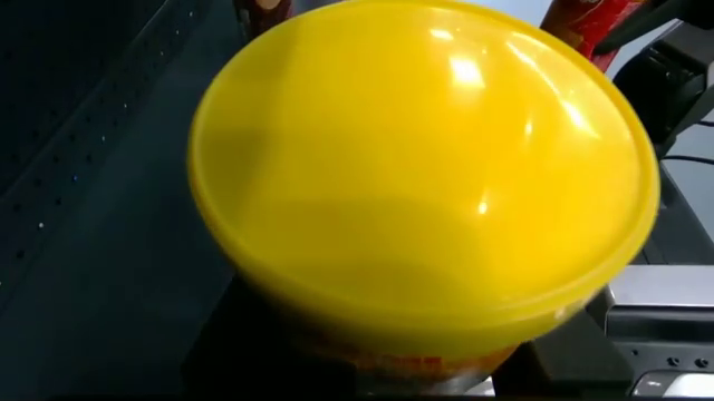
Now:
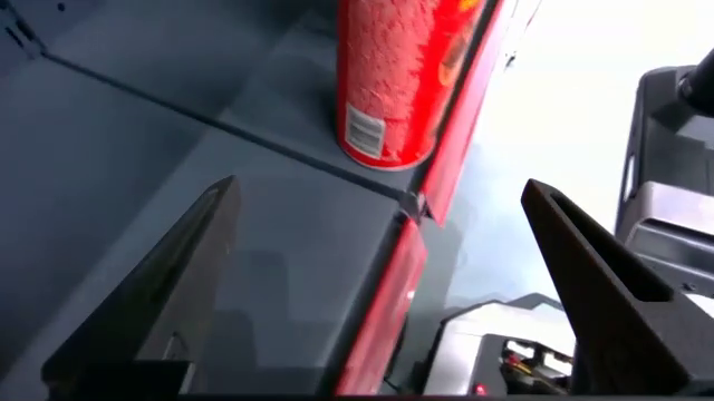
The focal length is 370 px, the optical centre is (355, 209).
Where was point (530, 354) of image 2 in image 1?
out of view
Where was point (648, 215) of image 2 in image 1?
[613, 303]
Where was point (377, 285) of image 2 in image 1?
out of view
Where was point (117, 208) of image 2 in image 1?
out of view
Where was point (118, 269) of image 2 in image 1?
out of view
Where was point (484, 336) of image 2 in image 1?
out of view
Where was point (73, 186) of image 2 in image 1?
out of view
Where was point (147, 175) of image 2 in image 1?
out of view
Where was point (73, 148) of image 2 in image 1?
out of view
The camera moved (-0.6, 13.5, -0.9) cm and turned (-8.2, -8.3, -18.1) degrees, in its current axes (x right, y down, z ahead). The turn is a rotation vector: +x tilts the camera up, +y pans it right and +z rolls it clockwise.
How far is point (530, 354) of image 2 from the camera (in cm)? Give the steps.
In image 1: out of view, so can't triangulate
Depth by eye ≈ 93.9 cm
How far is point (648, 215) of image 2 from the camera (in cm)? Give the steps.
In image 1: (613, 303)
Lens distortion: small
Without the rotation = (613, 303) rotated by (8.2, 8.3, 18.1) degrees = (648, 345)
Parallax in y = 345 − 215 = 130 px
Pixels from centre = 345 − 209 = 136 px
Depth = (focal length × move down − pixels from centre × move ahead) ÷ parallax = (370 × 13.5 − 136 × (-0.9)) ÷ 130 = (4995 − (-122.4)) ÷ 130 = 5117.4 ÷ 130 = 39.4 cm
